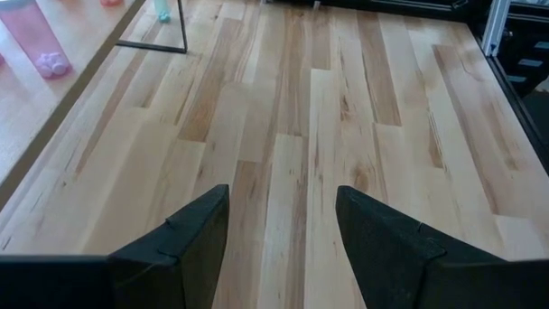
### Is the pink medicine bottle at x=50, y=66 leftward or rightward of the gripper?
Left.

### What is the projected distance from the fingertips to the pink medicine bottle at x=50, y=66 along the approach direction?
13.1 centimeters.

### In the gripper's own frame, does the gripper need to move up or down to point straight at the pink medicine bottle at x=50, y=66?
Up.

